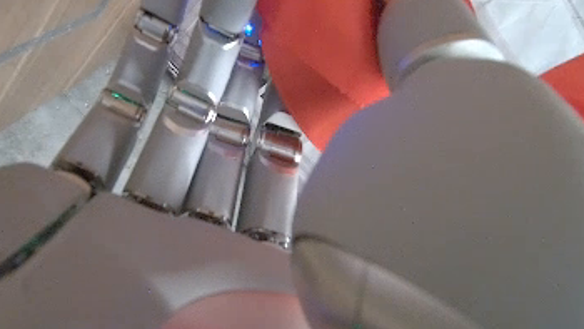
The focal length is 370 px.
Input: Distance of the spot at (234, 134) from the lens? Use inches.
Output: approximately 4.7 inches
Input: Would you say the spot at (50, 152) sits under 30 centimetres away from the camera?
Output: no
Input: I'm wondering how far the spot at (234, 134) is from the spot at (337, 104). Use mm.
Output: approximately 34 millimetres
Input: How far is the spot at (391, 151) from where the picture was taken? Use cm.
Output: approximately 6.1 centimetres
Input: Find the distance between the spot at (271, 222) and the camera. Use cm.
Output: approximately 12.0 centimetres
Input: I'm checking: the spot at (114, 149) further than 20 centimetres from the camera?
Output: no
